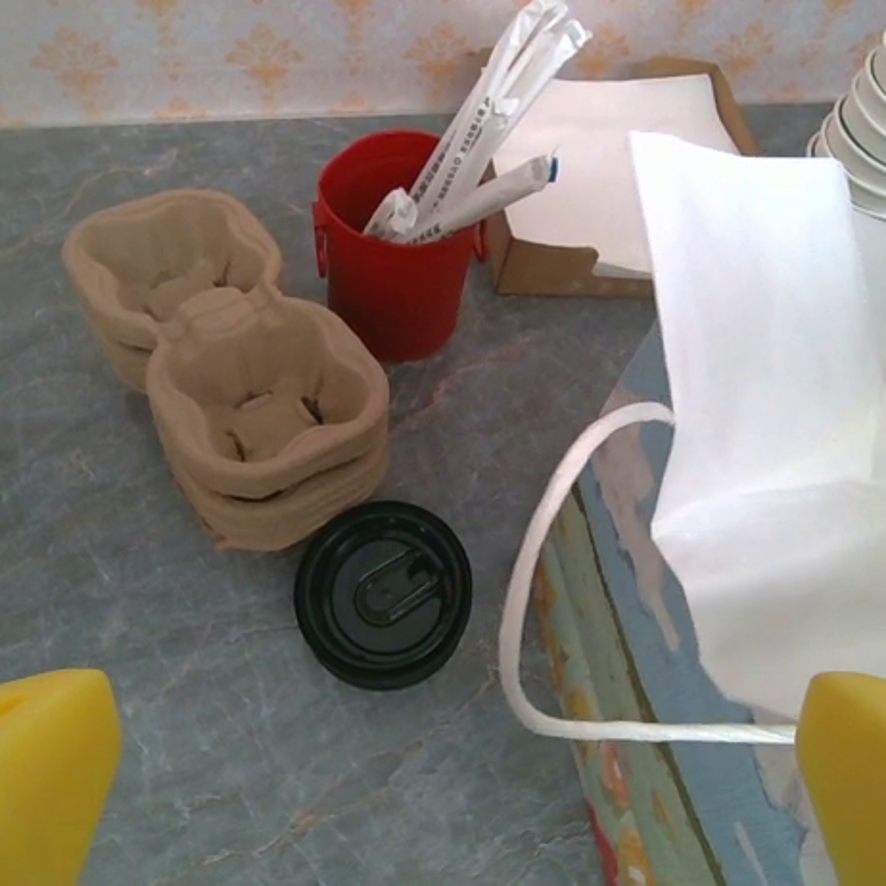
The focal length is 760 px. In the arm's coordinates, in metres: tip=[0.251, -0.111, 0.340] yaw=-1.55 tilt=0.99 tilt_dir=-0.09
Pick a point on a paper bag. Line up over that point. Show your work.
Paper bag: at (812, 536)
Where the gripper would land: (353, 823)
Gap right in the picture ≈ 0.100 m
Gap up in the picture ≈ 0.053 m
Picture right, in the arm's axes = (cos(yaw), sin(yaw)) = (cos(-1.55), sin(-1.55)) = (0.021, -1.000)
Picture up, in the arm's axes = (-sin(yaw), cos(yaw)) = (1.000, 0.021)
Move = gap right × picture right + gap up × picture up = 0.100 × (0.021, -1.000) + 0.053 × (1.000, 0.021) = (0.055, -0.099) m
Goal = tip + move = (0.251, -0.111) + (0.055, -0.099) = (0.306, -0.210) m
Distance to move = √(0.055² + (-0.099)²) = 0.113 m
Already lined up (within 0.02 m)? 0.113 ≥ 0.02, so no
